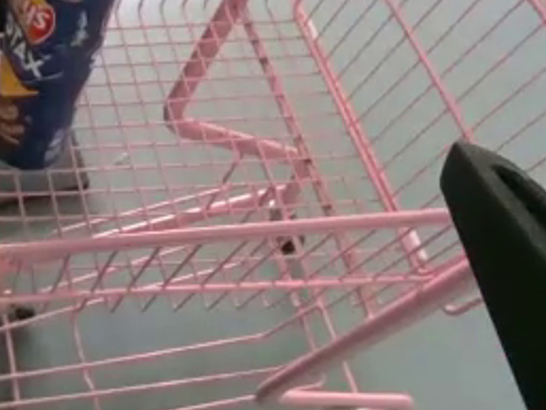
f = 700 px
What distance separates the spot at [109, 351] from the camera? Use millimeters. 1063 millimeters.
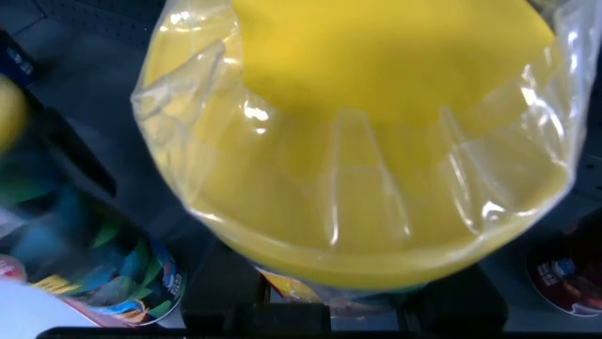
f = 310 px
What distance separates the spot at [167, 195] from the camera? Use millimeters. 315 millimeters.
